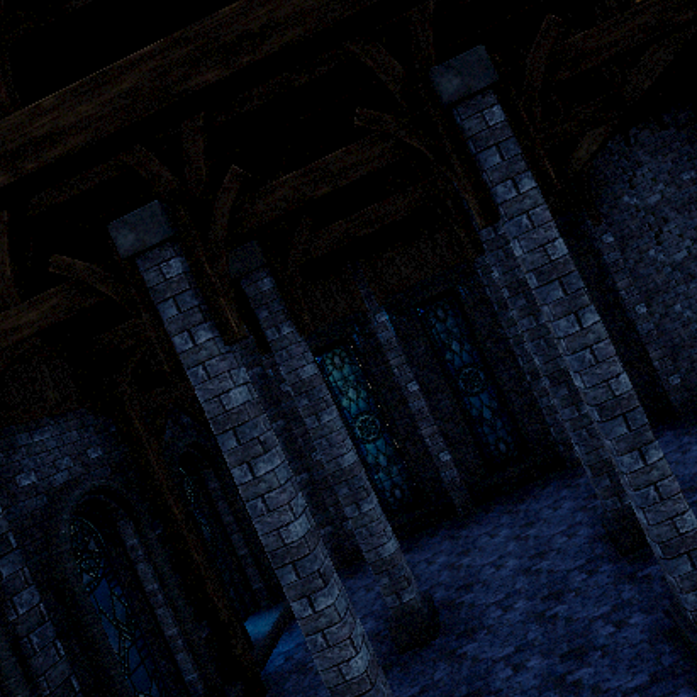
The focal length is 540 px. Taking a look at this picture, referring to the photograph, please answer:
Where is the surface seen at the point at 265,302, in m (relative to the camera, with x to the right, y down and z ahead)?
(-1.34, -0.80, 9.43)

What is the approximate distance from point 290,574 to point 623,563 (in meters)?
5.45

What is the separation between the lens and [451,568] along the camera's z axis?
1128 centimetres

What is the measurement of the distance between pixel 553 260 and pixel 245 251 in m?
5.45

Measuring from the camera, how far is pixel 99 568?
931 cm

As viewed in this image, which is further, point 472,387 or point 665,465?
point 472,387

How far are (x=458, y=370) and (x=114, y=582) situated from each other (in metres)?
8.60

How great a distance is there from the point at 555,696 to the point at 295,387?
569cm

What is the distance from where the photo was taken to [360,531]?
9.31m

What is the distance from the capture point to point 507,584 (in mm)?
9560

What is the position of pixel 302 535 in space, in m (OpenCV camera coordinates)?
(-0.46, 2.07, 6.34)

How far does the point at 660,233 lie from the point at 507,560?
8.62 m

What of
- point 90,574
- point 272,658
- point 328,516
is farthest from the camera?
point 328,516

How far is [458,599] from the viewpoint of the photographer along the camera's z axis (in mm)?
9960

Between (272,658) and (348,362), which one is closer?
(272,658)

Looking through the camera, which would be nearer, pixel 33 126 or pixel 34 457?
pixel 33 126

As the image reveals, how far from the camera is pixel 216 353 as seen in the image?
6.41m

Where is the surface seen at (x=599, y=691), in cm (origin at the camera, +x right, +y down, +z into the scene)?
(297, 401, 624)

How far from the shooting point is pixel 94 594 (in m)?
9.02

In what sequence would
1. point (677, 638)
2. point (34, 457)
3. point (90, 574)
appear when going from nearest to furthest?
point (677, 638) → point (34, 457) → point (90, 574)

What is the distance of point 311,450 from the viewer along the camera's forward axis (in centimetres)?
1441

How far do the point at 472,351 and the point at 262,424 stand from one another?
8.58 meters

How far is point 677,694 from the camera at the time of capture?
5609mm
